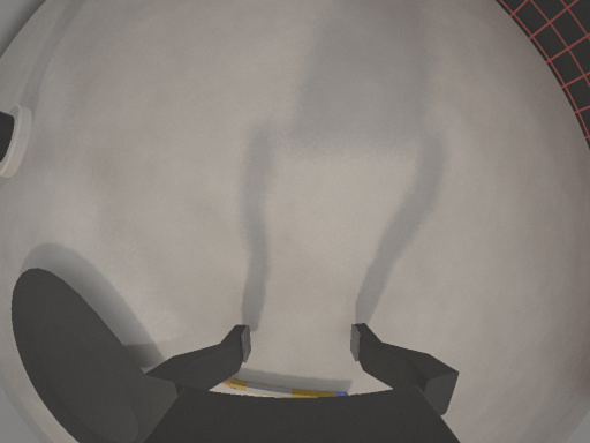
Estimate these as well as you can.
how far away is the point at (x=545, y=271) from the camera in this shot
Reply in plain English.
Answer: The distance from the camera to the point at (x=545, y=271) is 14.1cm.
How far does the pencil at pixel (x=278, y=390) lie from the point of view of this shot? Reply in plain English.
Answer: The pencil at pixel (x=278, y=390) sits 13.4cm from the camera.
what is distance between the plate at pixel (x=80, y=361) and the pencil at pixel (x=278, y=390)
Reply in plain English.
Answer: The straight-line distance between the plate at pixel (x=80, y=361) and the pencil at pixel (x=278, y=390) is 19.2cm.
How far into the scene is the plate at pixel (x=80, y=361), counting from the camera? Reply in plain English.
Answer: The plate at pixel (x=80, y=361) sits 13.5cm from the camera.
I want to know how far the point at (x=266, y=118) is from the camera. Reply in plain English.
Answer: In this image, the depth of the point at (x=266, y=118) is roughly 14.2cm.
